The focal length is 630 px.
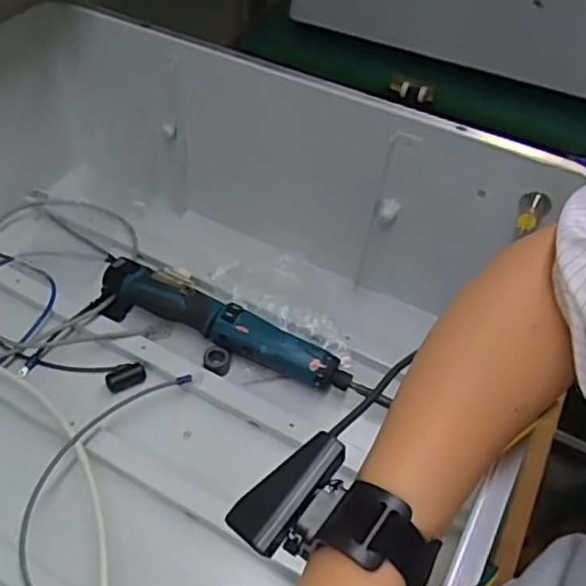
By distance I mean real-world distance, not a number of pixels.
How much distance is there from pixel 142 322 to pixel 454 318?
42.4 cm

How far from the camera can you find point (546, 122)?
122.9 cm

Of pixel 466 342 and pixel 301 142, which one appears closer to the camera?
pixel 466 342

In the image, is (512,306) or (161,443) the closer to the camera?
(512,306)

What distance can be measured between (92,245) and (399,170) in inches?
15.72

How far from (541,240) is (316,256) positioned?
454 mm

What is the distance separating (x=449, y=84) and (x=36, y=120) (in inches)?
31.93

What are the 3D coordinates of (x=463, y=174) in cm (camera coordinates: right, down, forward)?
(15.9, -11.1, 61.7)

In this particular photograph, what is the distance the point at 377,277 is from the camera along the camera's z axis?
789 mm

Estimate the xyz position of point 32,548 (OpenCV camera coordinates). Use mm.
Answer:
(-216, 212, 493)

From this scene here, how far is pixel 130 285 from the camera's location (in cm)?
67.5

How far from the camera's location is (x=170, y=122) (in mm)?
758

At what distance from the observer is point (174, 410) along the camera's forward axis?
0.611 meters

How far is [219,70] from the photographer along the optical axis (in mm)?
687

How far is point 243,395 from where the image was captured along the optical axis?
0.627 metres

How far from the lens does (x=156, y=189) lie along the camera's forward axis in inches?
32.84

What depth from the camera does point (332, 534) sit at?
0.280m

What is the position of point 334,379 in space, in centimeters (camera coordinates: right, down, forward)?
(4.3, 8.9, 64.4)

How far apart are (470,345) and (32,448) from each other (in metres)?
0.424

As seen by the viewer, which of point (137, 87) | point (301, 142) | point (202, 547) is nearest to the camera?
point (202, 547)

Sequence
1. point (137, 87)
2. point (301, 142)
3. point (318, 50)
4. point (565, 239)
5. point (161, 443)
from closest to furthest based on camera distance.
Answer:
1. point (565, 239)
2. point (161, 443)
3. point (301, 142)
4. point (137, 87)
5. point (318, 50)

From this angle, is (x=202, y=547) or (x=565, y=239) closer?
(x=565, y=239)

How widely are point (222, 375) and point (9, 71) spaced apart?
53.7 cm
